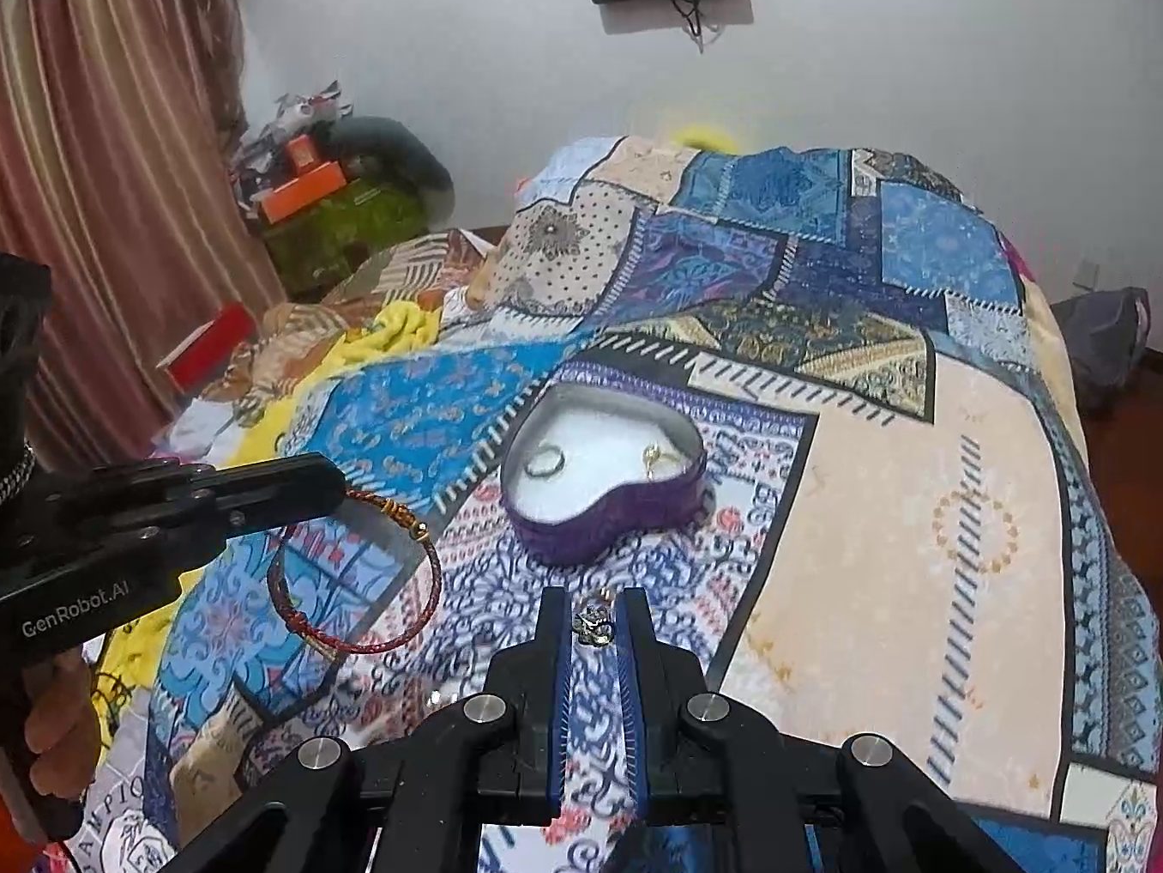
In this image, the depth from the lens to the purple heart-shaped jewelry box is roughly eleven inches.
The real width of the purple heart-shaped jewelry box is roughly four inches.
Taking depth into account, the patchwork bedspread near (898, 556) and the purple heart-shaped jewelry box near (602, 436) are seven inches apart.
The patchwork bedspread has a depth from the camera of nine inches.
